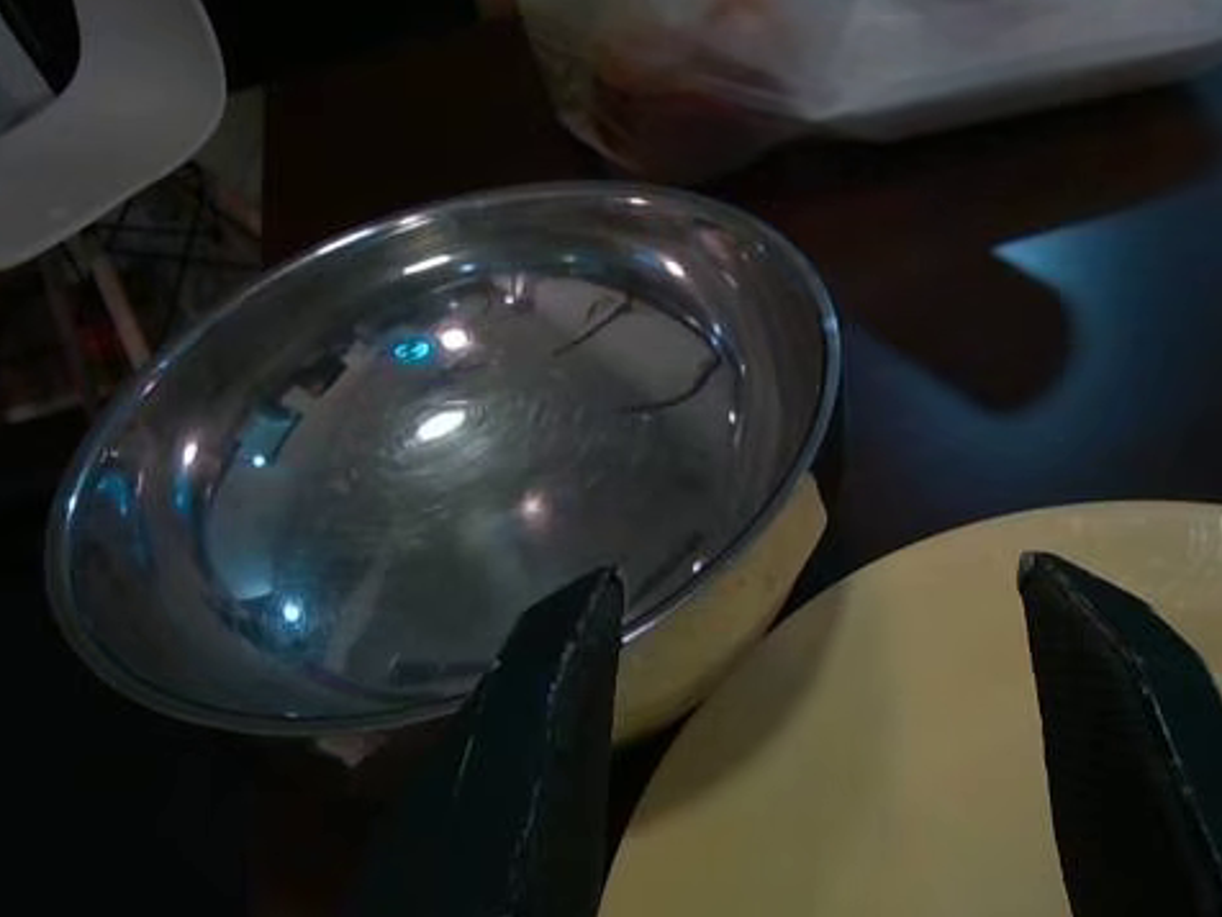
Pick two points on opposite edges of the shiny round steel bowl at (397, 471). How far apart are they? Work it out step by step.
Physical span: about 16.6 cm
Endpoints: (57, 609), (829, 298)
Span in pixels = sqrt((829 - 57)^2 + (609 - 298)^2) = 832 px
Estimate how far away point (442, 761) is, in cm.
7.9
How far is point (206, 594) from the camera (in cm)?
21.4
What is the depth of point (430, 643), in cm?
21.2
